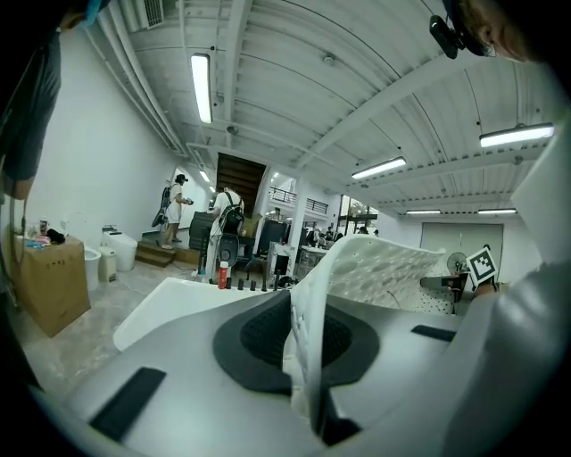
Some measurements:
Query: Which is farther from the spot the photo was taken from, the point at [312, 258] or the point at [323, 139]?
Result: the point at [312, 258]
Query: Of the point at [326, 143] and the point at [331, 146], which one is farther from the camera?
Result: the point at [331, 146]
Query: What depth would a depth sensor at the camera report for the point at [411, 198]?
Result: about 3.3 meters
